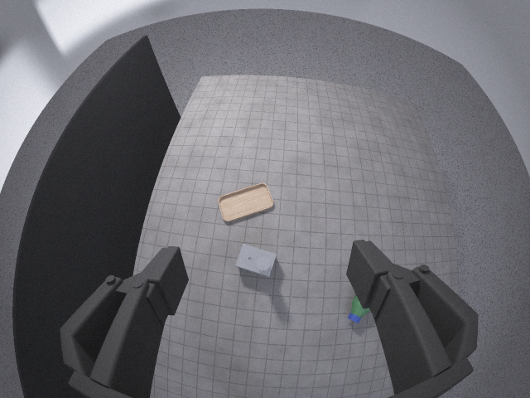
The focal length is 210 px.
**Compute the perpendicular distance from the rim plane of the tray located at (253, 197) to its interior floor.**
0.9 centimetres

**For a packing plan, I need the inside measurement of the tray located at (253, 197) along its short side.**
6.5 centimetres

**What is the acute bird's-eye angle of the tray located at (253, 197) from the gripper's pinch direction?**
18°

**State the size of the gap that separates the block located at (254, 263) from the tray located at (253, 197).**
7.0 centimetres

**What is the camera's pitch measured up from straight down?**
23°

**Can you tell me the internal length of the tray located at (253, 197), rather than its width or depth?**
12.5 centimetres

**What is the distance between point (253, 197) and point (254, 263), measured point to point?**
17.2 centimetres

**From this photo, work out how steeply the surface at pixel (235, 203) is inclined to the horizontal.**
0°

